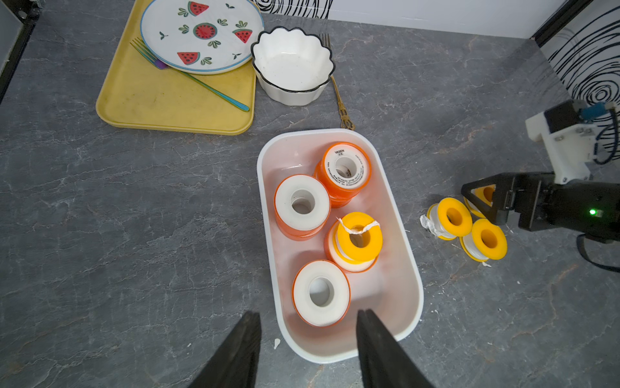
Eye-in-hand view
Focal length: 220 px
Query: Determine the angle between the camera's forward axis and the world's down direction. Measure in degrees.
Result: 24
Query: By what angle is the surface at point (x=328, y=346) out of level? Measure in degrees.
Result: 80
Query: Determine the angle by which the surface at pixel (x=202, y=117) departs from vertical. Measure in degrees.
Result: 89
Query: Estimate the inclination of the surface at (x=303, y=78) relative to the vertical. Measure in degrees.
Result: 88
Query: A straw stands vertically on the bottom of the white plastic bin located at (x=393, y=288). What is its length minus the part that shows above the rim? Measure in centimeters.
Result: 6.3
